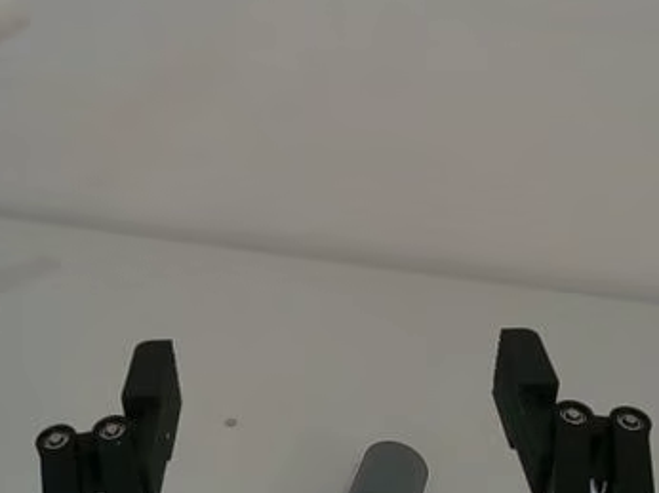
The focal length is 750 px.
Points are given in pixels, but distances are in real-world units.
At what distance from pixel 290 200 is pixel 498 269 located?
13.5 cm

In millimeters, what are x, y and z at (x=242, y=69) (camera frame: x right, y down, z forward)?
(-51, -104, 441)

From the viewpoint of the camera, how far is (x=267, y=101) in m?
0.448

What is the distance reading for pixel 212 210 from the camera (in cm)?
49.8

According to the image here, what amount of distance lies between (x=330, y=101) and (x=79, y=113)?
0.554ft

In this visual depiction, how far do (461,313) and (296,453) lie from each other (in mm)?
138

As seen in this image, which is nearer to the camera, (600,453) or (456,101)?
(600,453)

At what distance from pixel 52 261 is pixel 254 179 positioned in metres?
0.136

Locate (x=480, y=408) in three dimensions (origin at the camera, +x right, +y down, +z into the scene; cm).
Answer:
(7.2, 7.8, 36.1)

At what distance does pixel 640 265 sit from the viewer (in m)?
0.429

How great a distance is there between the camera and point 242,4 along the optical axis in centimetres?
42.0

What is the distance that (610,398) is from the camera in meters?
0.366

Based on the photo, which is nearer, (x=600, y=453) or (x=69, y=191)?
(x=600, y=453)

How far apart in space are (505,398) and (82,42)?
378 mm

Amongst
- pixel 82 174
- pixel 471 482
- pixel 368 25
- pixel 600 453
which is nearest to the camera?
pixel 600 453

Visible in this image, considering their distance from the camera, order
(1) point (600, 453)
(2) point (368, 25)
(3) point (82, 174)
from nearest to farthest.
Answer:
(1) point (600, 453) < (2) point (368, 25) < (3) point (82, 174)

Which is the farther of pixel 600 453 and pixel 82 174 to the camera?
pixel 82 174

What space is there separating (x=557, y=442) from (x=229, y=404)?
0.239m

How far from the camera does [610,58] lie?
38.0 cm

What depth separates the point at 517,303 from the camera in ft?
1.415

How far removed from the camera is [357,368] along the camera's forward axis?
15.15 inches

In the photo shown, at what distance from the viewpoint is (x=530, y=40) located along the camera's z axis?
38.7 centimetres

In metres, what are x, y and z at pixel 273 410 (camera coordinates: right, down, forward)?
(-0.027, 0.079, 0.359)
